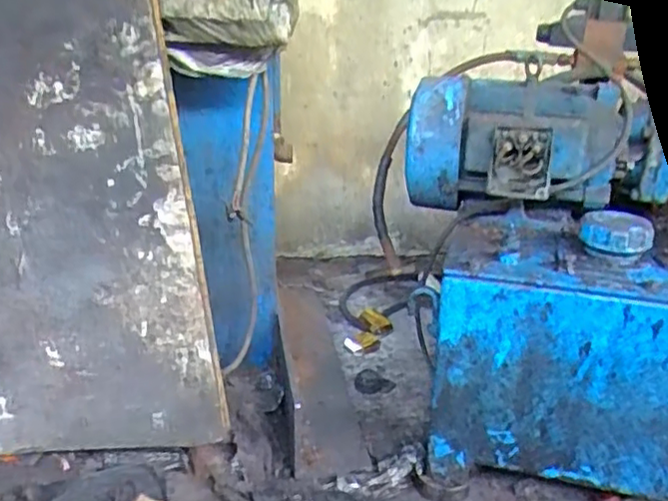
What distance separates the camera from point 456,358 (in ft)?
2.594

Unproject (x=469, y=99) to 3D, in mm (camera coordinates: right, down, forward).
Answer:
(191, -213, 916)

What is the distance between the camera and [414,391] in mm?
1062

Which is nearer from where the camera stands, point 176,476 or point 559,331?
point 559,331

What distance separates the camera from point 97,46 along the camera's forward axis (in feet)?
2.666

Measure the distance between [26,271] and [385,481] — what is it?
20.84 inches

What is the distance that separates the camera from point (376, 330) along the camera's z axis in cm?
123.4

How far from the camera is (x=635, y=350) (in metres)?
0.726

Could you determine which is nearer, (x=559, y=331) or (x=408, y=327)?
(x=559, y=331)

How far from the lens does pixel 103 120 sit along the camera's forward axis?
779 millimetres

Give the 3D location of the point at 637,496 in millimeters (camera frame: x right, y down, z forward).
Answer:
(365, 296, 784)

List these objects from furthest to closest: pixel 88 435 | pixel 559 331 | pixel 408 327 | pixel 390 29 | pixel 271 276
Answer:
pixel 390 29, pixel 408 327, pixel 271 276, pixel 88 435, pixel 559 331

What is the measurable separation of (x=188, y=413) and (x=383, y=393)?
365 mm

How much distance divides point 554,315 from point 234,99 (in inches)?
20.78

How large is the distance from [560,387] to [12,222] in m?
0.690

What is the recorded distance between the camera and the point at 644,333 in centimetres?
71.5

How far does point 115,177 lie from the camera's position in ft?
2.558

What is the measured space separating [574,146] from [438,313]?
11.42 inches

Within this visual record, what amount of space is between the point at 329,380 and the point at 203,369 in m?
0.341

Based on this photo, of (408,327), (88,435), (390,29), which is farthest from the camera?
(390,29)

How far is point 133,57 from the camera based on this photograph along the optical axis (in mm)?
775

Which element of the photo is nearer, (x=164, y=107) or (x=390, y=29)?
(x=164, y=107)

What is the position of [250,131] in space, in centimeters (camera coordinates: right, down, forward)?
(-11.7, -16.6, 90.6)
